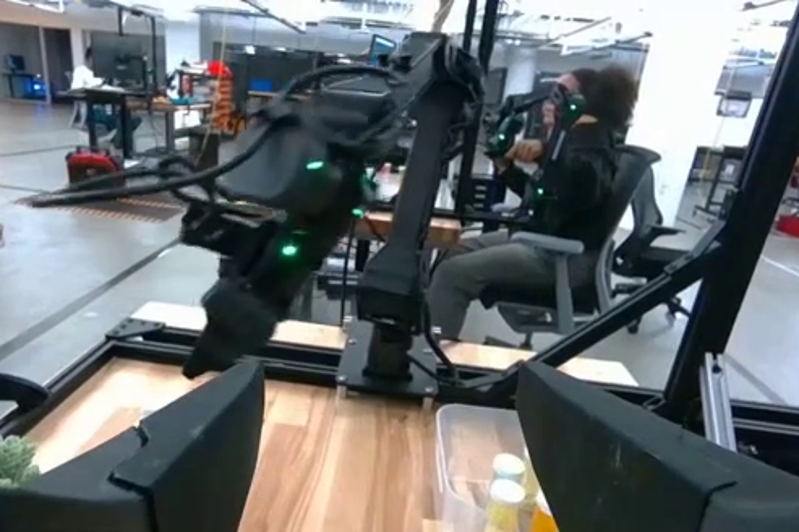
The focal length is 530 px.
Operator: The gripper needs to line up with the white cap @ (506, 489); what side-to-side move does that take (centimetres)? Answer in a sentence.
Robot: The side offset from the fingertips to the white cap @ (506, 489) works out to 11.3 centimetres right.
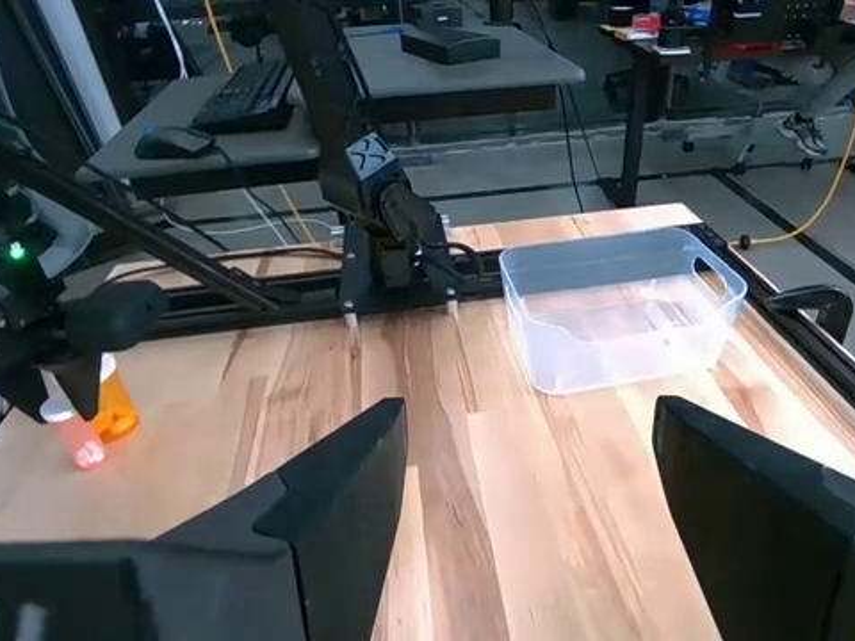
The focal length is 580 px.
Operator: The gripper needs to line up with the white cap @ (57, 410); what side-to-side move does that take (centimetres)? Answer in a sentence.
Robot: The side offset from the fingertips to the white cap @ (57, 410) works out to 32.0 centimetres left.
